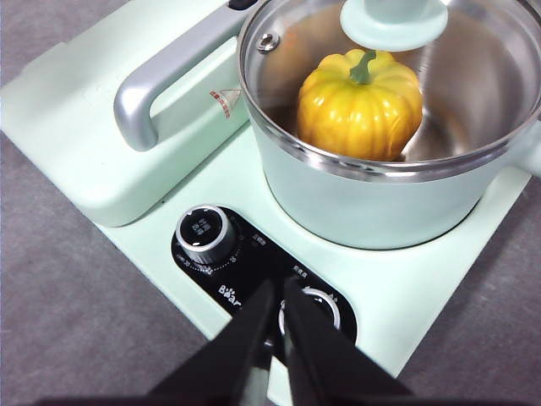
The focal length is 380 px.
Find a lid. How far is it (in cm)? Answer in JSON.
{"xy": [394, 27], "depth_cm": 18.0}
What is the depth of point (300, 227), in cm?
25.2
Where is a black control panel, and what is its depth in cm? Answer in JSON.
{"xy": [253, 271], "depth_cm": 23.8}
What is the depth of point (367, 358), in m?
0.08
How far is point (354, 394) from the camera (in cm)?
6.6
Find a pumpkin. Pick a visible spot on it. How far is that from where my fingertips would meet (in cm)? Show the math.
Where the fingertips would meet: at (280, 293), depth ≈ 12.3 cm
Pumpkin: at (360, 101), depth ≈ 22.5 cm
Ahead = object depth - fingertip depth = 22.5 - 12.3 = 10.2 cm
Right of the fingertips ≈ 4.8 cm
Down from the fingertips ≈ -8.9 cm
Distance = √(ahead² + right² + down²) = √(10.2² + 4.8² + (-8.9)²) = 14.4 cm
